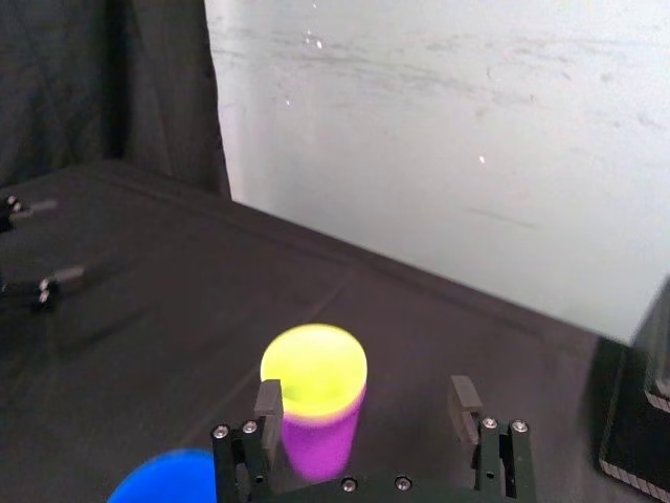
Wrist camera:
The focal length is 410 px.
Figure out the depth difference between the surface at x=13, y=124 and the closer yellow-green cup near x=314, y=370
Around 39.8 cm.
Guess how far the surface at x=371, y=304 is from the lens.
Around 43.2 cm.
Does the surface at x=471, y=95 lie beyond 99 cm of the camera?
No.
